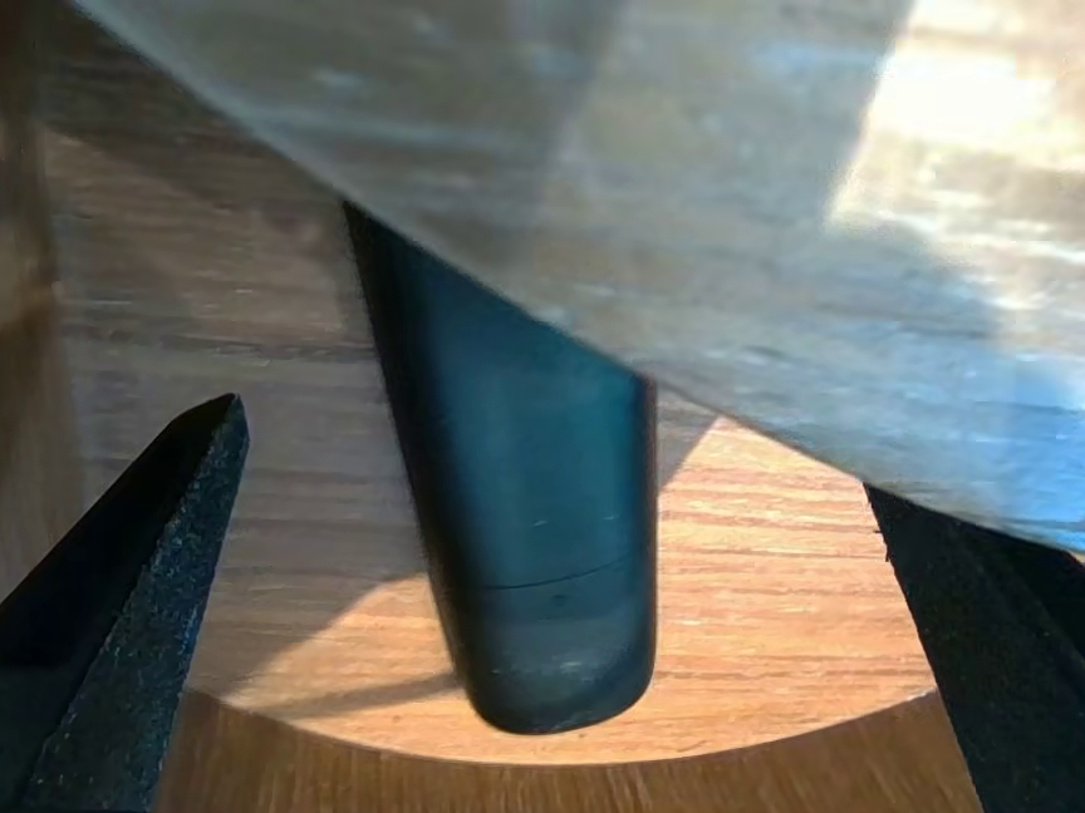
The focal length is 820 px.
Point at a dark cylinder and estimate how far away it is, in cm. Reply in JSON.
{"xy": [531, 566], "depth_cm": 15.4}
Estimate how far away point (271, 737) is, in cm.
19.6
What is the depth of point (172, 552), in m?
0.10
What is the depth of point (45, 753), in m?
0.07
